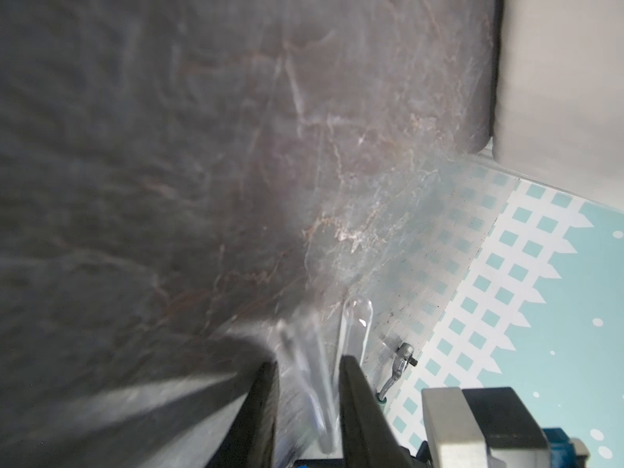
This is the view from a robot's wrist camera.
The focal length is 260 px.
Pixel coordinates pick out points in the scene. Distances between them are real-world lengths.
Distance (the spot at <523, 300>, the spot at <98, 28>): 808 millimeters
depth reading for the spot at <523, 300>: 630 millimeters
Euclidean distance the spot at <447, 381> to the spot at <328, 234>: 776 millimeters
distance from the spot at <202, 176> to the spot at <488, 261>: 781 millimeters
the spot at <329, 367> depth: 148 millimeters
